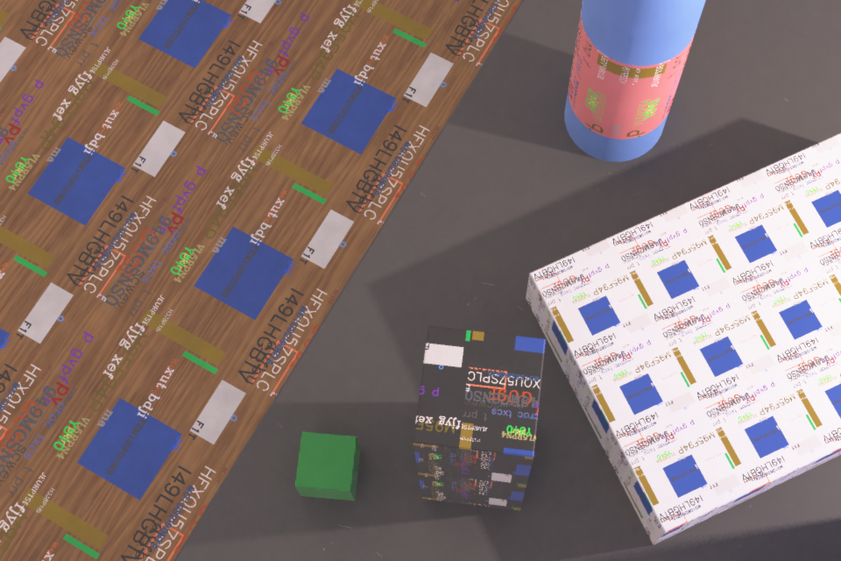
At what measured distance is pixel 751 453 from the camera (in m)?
0.860

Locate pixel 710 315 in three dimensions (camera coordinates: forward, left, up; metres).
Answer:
(0.891, -0.196, -0.023)

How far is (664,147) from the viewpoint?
0.994m

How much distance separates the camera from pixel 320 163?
1.724m

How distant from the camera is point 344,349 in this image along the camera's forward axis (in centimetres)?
95.0

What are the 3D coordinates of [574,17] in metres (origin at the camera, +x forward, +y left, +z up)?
(1.033, -0.120, 0.206)

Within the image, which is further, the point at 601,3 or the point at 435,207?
the point at 435,207

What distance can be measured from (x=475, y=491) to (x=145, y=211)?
0.963 metres

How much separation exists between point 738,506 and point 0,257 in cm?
110.9

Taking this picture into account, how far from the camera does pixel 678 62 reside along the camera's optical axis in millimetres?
867

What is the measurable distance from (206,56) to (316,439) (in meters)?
1.003

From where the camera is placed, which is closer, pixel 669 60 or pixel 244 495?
pixel 669 60

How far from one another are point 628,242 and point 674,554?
0.704 ft

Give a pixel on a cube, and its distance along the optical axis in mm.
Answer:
(328, 465), 885 mm

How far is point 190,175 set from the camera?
1.723 m

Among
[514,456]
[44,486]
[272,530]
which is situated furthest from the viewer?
[44,486]

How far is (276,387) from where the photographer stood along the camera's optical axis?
1.627m

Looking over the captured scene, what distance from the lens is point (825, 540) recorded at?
2.940 ft
